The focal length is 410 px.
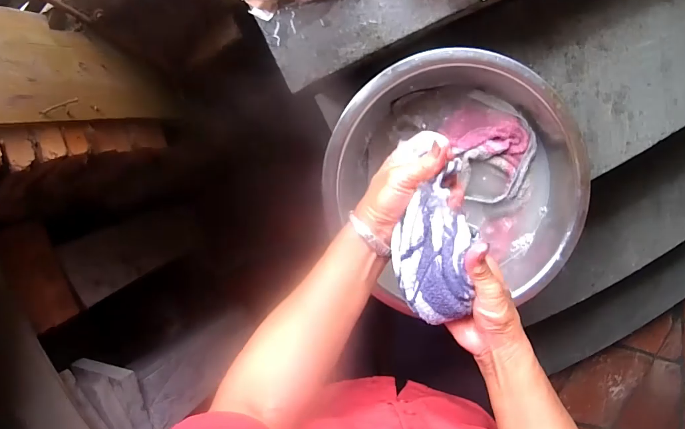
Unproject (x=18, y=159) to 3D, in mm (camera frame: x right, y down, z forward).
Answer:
(-402, -60, 390)

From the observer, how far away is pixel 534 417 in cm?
33.2

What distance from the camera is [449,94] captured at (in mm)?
539

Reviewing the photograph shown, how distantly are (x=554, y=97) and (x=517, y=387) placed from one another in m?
0.333

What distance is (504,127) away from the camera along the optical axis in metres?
0.516

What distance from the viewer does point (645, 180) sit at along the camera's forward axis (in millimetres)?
663

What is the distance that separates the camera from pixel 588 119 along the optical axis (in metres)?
0.526

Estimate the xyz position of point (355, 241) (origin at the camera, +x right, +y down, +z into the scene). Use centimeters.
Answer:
(1.2, 2.5, 38.5)

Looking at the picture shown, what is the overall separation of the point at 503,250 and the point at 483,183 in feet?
0.336

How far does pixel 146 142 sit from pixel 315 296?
0.488 meters

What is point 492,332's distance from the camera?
1.174ft

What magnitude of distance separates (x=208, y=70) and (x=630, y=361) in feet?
4.887

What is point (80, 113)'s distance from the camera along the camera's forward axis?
49.0 cm

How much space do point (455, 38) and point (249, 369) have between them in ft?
1.709

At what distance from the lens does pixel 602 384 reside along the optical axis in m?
1.074

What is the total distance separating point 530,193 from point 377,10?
32.2 cm

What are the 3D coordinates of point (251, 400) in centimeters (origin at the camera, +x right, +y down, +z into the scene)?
(-7.9, 16.9, 33.8)

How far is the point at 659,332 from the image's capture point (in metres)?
0.985
